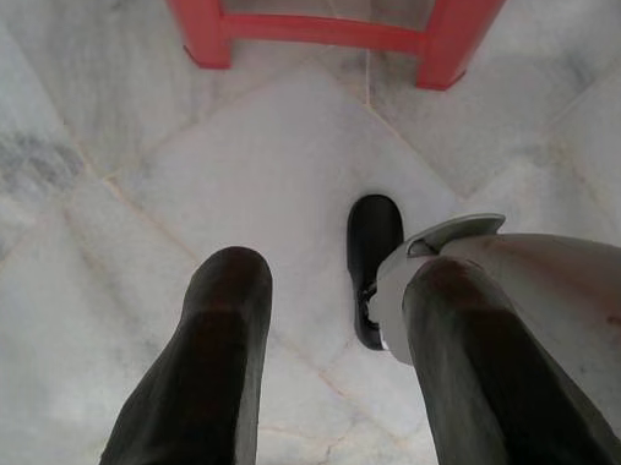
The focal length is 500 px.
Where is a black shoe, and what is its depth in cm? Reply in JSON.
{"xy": [376, 235], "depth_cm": 62.1}
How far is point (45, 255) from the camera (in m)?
0.67
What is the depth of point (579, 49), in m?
0.62
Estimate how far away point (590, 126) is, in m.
0.63
